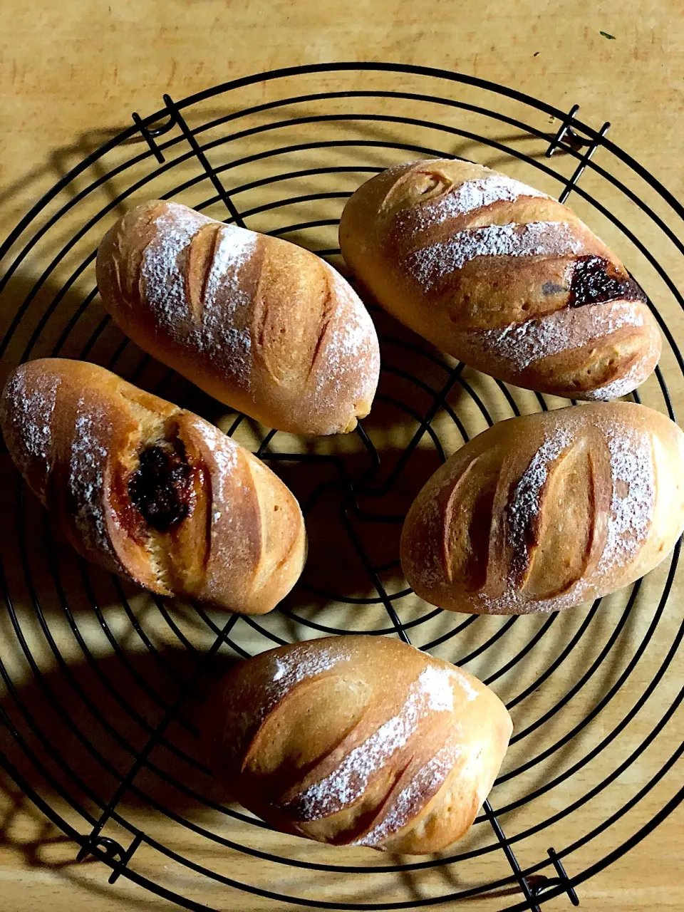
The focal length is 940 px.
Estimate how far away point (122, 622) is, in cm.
41.8
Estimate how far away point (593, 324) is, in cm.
37.1
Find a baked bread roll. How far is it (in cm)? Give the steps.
Location: (501, 279)
Edge pixels: (355, 194), (654, 367)
Span in pixels = sqrt((654 - 355)^2 + (367 - 194)^2) = 345 px
Physical span: about 13.8 cm
Depth = focal length * physical span / span in pixels = 940 * 13.8 / 345 = 37.6 cm
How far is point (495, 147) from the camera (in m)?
0.421
